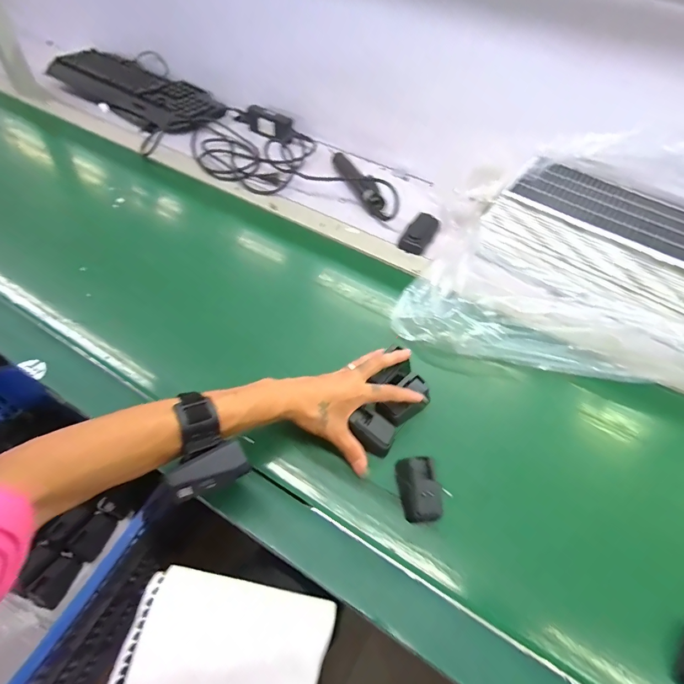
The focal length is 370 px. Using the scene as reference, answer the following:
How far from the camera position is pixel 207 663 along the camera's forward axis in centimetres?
34.5

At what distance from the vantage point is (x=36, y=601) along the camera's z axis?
565 mm

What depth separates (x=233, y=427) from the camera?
1.231 feet

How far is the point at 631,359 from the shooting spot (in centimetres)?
52.1

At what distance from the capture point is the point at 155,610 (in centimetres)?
34.8

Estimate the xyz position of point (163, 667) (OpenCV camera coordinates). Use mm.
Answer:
(-162, 294, 337)

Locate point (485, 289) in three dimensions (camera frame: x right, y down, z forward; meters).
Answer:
(0.219, -0.081, 0.571)

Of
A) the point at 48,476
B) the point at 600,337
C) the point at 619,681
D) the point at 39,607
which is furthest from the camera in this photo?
the point at 39,607

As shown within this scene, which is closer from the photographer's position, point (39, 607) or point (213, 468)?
point (213, 468)

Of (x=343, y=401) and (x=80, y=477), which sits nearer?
(x=80, y=477)

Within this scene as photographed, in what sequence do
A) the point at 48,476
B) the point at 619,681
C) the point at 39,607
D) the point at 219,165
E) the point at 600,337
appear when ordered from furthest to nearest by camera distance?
the point at 219,165 > the point at 39,607 > the point at 600,337 > the point at 619,681 > the point at 48,476

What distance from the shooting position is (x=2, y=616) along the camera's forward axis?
56.3cm

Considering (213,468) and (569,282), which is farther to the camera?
(569,282)

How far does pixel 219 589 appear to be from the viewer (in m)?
0.37

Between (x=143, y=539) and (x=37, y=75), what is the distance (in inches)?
45.29

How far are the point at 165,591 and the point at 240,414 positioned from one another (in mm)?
179

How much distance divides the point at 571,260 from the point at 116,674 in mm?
762

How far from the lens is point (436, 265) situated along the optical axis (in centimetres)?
59.1

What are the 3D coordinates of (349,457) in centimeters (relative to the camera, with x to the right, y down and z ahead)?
(0.9, 13.1, 42.3)

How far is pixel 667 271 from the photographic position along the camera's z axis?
54.3 centimetres

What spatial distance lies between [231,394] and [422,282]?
332 millimetres

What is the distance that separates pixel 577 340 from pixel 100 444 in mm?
583

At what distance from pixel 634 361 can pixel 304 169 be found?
0.68m
